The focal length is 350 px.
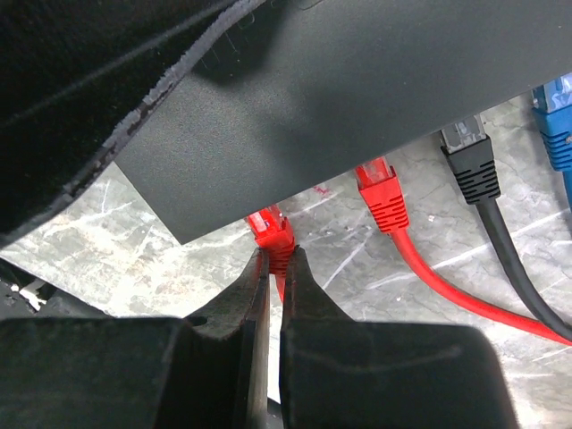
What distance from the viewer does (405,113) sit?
0.10 metres

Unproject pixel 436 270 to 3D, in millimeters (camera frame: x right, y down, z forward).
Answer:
(63, 25, 152)

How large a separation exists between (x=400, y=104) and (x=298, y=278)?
0.06m

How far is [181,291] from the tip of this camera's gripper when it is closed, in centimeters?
6.0

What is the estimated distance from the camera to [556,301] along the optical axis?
15.4cm

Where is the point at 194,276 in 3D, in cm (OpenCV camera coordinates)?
(-4.7, 3.1, 16.9)

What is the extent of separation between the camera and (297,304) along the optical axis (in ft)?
0.28

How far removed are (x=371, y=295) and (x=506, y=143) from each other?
84 mm

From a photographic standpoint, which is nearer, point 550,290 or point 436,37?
point 436,37

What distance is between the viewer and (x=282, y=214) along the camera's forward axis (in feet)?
0.48

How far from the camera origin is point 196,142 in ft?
0.35

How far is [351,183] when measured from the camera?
13.6cm

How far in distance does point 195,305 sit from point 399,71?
0.473 ft

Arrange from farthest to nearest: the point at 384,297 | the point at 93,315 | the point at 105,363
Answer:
the point at 93,315, the point at 384,297, the point at 105,363

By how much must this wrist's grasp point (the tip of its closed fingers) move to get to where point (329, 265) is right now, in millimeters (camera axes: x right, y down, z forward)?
(22, 5, 8)

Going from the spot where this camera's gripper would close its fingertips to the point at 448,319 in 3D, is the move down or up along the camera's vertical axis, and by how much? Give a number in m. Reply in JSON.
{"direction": "down", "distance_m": 0.032}

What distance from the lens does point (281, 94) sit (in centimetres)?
9.6

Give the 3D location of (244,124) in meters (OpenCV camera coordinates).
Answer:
(-0.014, -0.025, 0.102)

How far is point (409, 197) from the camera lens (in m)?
0.14

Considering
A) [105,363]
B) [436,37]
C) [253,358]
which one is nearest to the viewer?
[105,363]

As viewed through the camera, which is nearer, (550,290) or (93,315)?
(550,290)

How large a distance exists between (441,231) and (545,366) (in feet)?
0.33

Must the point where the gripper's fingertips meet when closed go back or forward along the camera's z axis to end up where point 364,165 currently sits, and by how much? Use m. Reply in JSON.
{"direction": "back", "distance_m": 0.034}

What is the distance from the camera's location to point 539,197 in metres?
0.13

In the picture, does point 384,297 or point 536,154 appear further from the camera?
point 384,297
